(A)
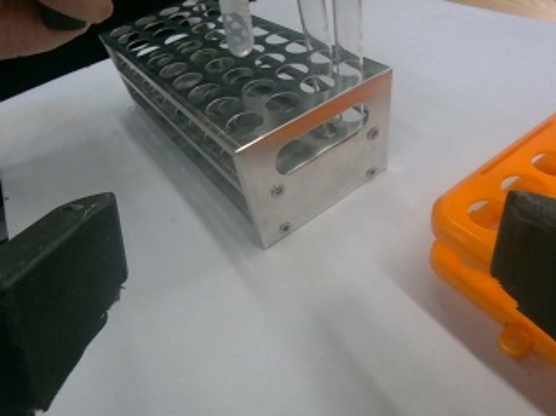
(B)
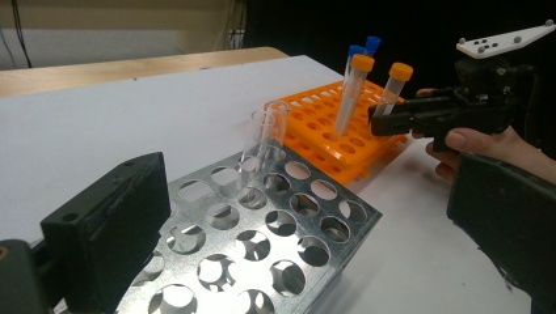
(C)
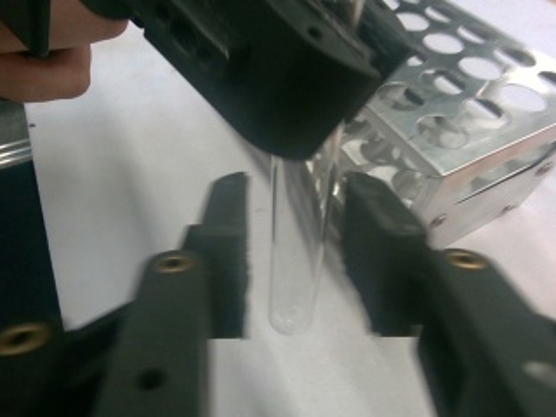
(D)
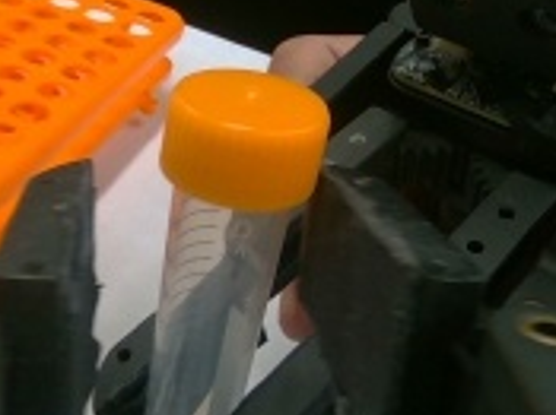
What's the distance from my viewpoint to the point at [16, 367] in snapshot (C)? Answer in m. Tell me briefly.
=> It's 0.055 m away.
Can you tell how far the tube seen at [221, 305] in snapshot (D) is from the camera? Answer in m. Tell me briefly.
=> 0.101 m.
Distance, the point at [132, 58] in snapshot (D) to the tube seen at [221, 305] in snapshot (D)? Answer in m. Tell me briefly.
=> I get 0.263 m.
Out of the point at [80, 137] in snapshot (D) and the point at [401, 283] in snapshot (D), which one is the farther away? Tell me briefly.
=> The more distant is the point at [80, 137] in snapshot (D).
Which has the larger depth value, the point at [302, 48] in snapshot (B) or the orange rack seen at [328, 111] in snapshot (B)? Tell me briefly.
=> The point at [302, 48] in snapshot (B) is the more distant one.
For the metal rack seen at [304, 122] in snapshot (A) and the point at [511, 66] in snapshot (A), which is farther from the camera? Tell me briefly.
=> It's the point at [511, 66] in snapshot (A).
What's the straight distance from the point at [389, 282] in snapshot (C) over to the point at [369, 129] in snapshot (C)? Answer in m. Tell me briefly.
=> approx 0.087 m
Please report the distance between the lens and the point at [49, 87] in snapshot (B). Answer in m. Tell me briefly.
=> Roughly 0.361 m from the viewpoint.
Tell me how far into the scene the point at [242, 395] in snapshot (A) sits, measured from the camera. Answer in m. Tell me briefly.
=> Roughly 0.170 m from the viewpoint.
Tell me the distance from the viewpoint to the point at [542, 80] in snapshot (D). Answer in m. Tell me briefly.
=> I'd estimate 0.158 m.
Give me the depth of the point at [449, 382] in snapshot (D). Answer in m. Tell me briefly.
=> I'd say 0.079 m.
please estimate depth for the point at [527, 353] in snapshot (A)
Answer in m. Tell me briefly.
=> It's roughly 0.149 m from the lens.
